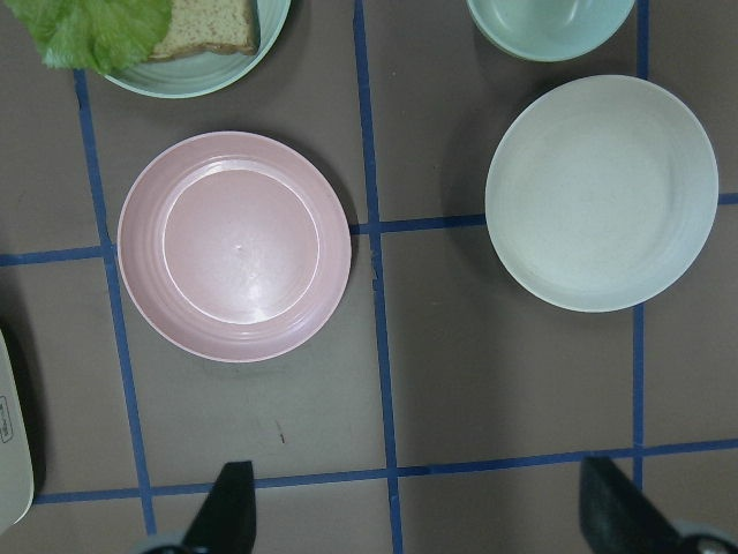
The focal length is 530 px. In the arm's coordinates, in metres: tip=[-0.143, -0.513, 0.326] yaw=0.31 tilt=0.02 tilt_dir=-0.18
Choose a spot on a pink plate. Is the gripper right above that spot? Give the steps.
Pink plate: pixel (234, 242)
Where the gripper would land: (381, 295)
Gap right in the image ≈ -0.132 m
Gap up in the image ≈ 0.052 m
Image right, in the arm's axes = (cos(yaw), sin(yaw)) = (cos(0.31), sin(0.31)) = (0.952, 0.305)
Image up, in the arm's axes = (-sin(yaw), cos(yaw)) = (-0.305, 0.952)
Move = gap right × image right + gap up × image up = -0.132 × (0.952, 0.305) + 0.052 × (-0.305, 0.952) = (-0.142, 0.009) m
Goal = tip + move = (-0.143, -0.513) + (-0.142, 0.009) = (-0.285, -0.504) m
Distance to move = √((-0.142)² + 0.009²) = 0.142 m
Lined up (within 0.02 m)? 0.142 ≥ 0.02, so no
